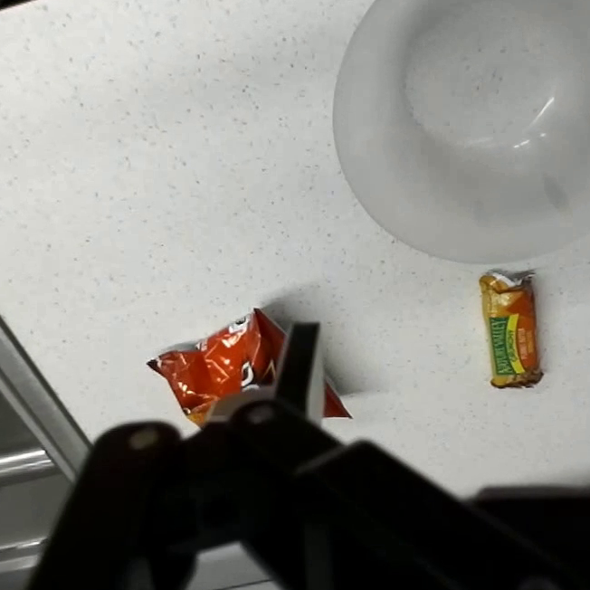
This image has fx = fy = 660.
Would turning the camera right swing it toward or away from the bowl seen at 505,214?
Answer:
toward
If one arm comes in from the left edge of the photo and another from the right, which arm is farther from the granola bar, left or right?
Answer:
left
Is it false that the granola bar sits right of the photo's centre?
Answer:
no
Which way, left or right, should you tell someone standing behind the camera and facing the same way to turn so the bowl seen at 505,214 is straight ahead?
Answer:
right
